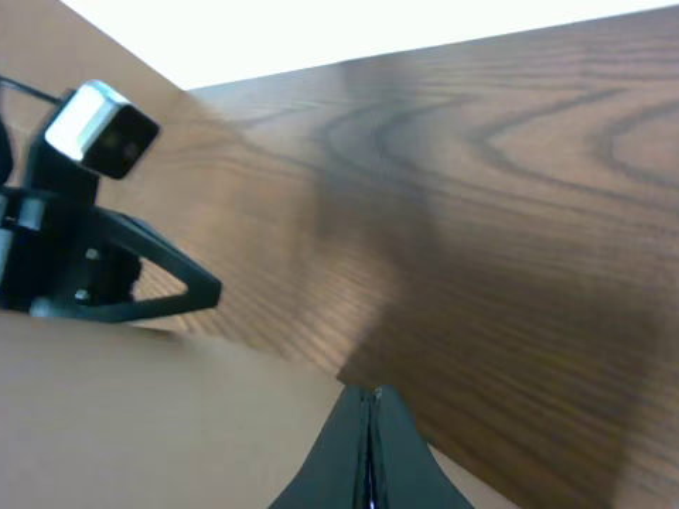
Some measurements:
The z-distance from the camera to the point at x=473, y=228 is 12.2 in.
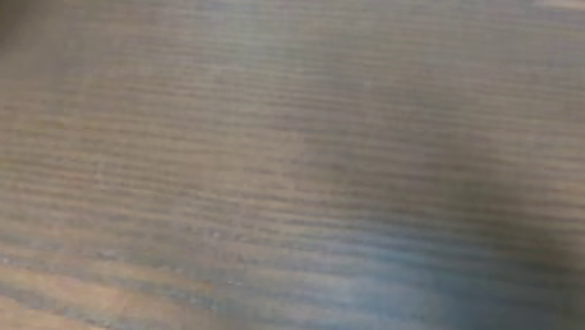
The z-distance from the camera to the point at x=458, y=177 is 8.9 in.
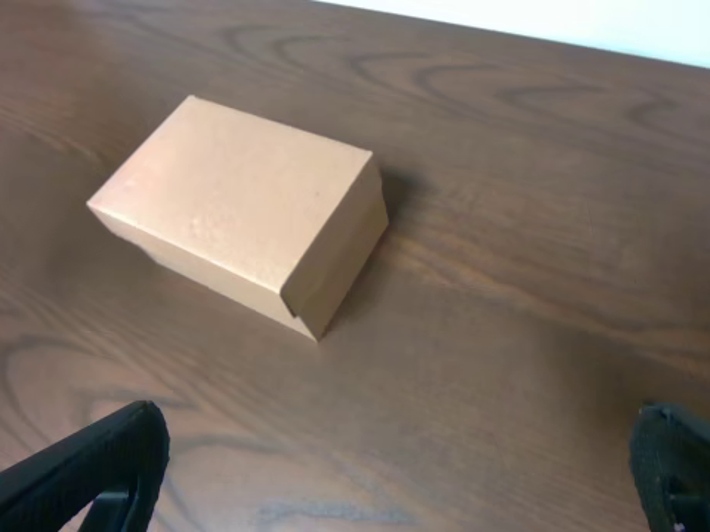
The z-distance from the camera to the point at x=11, y=62 is 28.4 in.
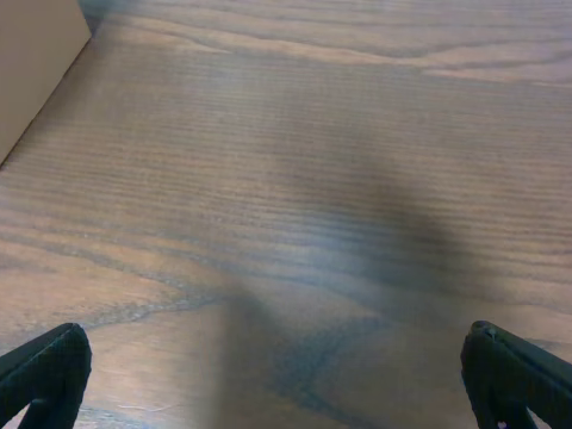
The z-distance from the camera to the point at x=23, y=353 is 2.9 in.
